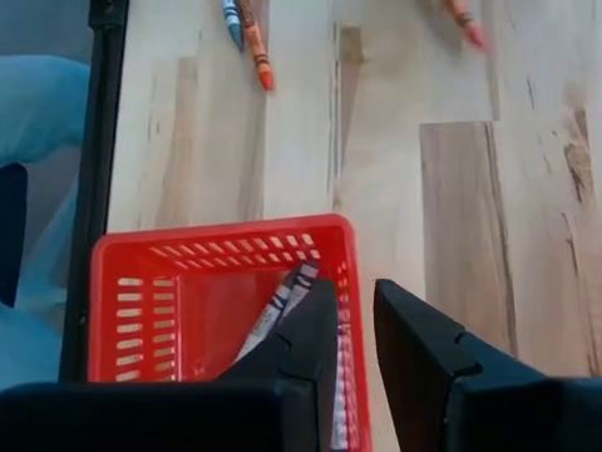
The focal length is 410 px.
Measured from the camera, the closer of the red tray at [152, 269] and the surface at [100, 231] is the red tray at [152, 269].
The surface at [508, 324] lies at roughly 7.9 in from the camera.
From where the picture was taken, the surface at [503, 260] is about 8.1 in away.
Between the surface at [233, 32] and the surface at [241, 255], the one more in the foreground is the surface at [241, 255].
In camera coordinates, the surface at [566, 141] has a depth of 8.2 in.
